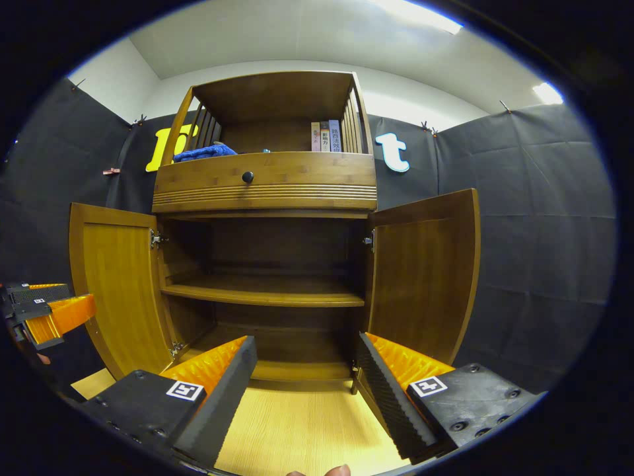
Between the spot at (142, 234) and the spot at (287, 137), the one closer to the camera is the spot at (142, 234).
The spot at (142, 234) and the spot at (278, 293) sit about 38.1 cm from each other.
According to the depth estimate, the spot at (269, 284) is 62.4 cm from the camera.
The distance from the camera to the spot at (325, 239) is 86.2 cm.
